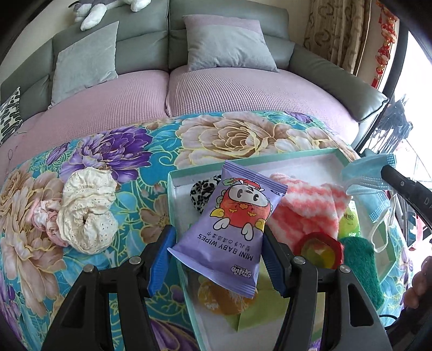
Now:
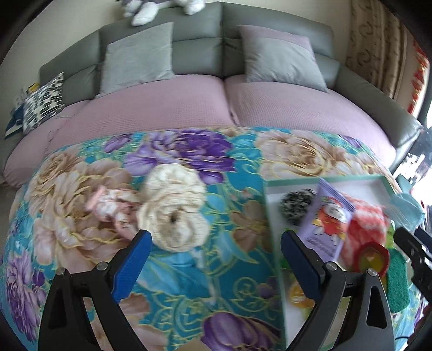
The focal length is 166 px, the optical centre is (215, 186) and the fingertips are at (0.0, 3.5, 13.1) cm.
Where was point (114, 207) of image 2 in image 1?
[45, 216]
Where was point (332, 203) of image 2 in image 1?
[240, 184]
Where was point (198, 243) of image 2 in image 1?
[105, 244]
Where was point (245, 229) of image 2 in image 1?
[154, 226]
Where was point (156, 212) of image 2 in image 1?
[71, 217]
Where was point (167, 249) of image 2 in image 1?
[83, 251]
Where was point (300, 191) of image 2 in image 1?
[207, 179]
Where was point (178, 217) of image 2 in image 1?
[86, 220]
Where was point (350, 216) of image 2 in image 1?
[277, 200]
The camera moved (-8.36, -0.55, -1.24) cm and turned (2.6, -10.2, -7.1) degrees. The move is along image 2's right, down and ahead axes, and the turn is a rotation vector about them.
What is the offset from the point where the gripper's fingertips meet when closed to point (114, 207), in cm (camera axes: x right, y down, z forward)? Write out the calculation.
Same point in image 1: (45, 216)
Lens distortion: too large to triangulate
Depth ≈ 18.7 cm
Right of the camera ≈ -13.1 cm
Down from the camera ≈ 2.7 cm
Offset = (right, down, depth) − fingertips = (-13.1, 2.7, 18.7) − (0.0, 3.5, 13.1) = (-13.1, -0.8, 5.6) cm
Is that point where the fingertips would close? no
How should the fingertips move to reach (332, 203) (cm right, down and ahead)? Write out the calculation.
Same point in image 1: (240, 184)
Lens distortion: too large to triangulate
Depth ≈ 14.8 cm
Right of the camera ≈ 12.8 cm
Down from the camera ≈ 1.9 cm
Offset = (right, down, depth) − fingertips = (12.8, 1.9, 14.8) − (0.0, 3.5, 13.1) = (12.8, -1.6, 1.7) cm
Is that point where the fingertips would close? no
